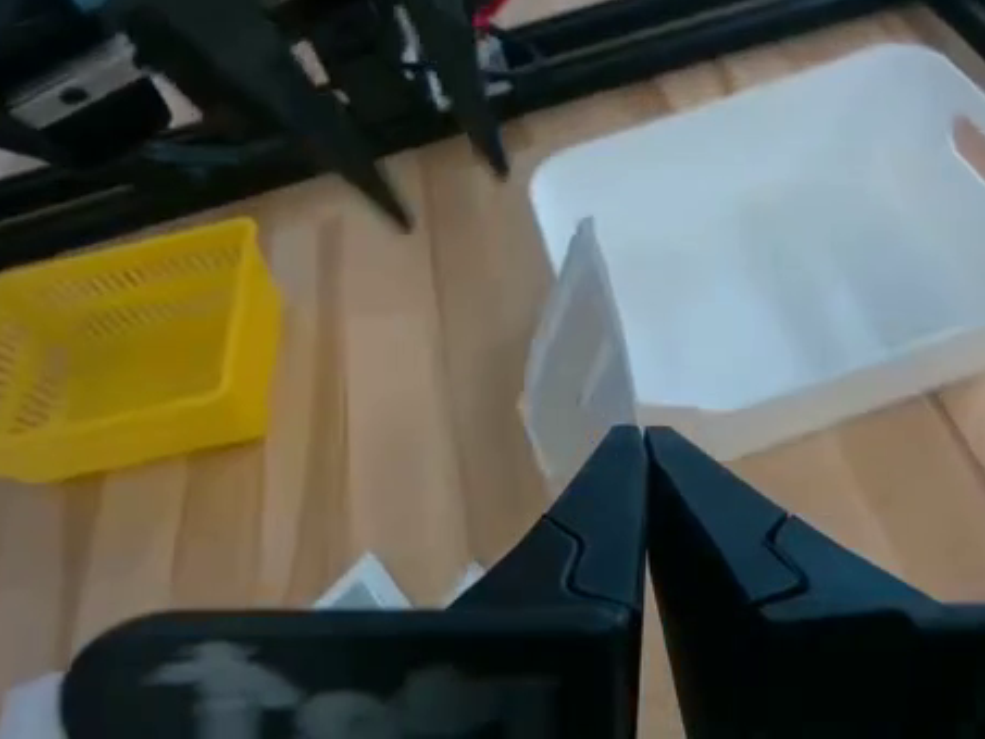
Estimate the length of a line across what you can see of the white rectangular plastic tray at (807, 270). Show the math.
Actual size ≈ 15.0 cm
Edge pixels: (739, 94), (846, 416)
Size in the image = sqrt((846 - 739)^2 + (416 - 94)^2) = 339 px
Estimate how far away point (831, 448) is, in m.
0.305
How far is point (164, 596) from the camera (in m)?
0.317
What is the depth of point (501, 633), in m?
0.034
